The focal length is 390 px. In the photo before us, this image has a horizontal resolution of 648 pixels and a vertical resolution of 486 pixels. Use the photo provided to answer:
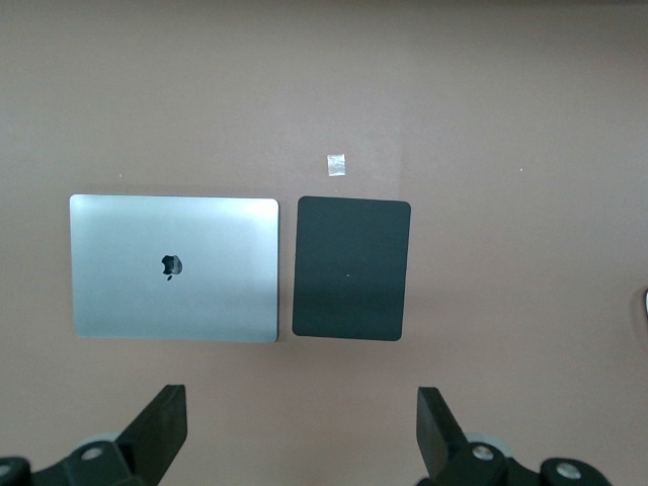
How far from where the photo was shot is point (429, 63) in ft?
1.794

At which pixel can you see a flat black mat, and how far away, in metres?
(351, 267), 0.575 metres

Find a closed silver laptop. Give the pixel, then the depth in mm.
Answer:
[174,267], 572 mm

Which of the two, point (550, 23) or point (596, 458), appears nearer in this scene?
point (550, 23)

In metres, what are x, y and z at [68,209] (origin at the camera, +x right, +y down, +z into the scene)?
(-0.383, -0.057, 0.576)

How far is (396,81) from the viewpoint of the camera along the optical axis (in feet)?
1.805

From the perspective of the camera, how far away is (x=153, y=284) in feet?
1.887

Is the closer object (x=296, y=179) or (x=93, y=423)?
(x=296, y=179)

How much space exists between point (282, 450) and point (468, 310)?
354 millimetres

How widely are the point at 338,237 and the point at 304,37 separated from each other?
0.284 m

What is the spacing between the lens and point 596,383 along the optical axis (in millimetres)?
583

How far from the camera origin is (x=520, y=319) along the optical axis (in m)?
0.577

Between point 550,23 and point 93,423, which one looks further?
point 93,423

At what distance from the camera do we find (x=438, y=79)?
0.549 meters

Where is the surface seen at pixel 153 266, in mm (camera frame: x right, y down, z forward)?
(-254, 28, 572)

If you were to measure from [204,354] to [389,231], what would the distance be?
1.094ft

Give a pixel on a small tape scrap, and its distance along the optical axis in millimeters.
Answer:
[336,165], 563 millimeters

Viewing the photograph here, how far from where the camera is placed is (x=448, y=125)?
0.554m

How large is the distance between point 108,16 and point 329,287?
49.6cm

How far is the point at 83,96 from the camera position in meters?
0.561
